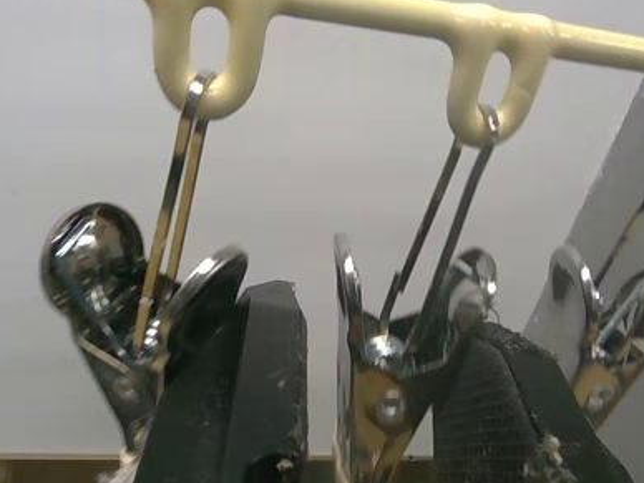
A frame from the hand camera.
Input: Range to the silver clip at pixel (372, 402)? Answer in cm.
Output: about 9.6 centimeters
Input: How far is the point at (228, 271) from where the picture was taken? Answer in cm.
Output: about 8.9 centimeters
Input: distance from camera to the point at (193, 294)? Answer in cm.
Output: about 8.6 centimeters
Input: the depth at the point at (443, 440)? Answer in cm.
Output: about 8.6 centimeters
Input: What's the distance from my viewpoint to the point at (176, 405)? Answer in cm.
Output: about 7.0 centimeters
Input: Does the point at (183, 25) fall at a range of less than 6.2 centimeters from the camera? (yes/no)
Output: no
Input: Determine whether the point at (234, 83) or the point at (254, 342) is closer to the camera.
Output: the point at (254, 342)
